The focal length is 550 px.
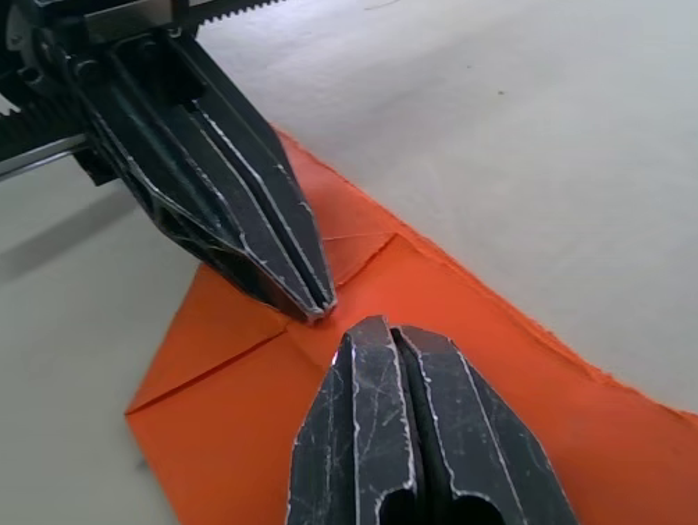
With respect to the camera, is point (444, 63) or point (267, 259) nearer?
point (267, 259)

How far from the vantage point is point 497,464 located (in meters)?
0.062

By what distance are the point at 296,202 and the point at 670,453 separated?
8.2cm

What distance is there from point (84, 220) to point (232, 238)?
72 millimetres

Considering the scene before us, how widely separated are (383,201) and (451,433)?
88 millimetres

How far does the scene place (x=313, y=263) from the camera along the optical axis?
0.112 meters

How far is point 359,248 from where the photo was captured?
0.132 meters

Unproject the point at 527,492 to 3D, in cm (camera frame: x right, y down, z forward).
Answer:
(2.0, 2.5, 5.9)

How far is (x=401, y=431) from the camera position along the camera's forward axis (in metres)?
0.065

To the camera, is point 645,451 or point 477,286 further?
point 477,286

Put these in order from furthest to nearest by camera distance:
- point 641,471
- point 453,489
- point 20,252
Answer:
point 20,252
point 641,471
point 453,489

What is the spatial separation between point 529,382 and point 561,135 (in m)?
0.086

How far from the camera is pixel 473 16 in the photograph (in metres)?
0.212

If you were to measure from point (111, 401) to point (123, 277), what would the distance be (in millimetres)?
36

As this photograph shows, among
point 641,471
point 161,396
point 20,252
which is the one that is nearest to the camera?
point 641,471

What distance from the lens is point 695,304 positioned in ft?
0.374

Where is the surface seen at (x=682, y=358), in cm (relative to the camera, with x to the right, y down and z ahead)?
(6.6, 1.9, 10.6)

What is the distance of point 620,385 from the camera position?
0.101 metres

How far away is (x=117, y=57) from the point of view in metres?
0.117

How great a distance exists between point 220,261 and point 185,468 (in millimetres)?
42

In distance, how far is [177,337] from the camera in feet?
0.410

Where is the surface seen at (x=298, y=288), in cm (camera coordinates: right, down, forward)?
(-1.0, 0.5, 11.0)

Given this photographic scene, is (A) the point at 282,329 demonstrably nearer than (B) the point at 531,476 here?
No
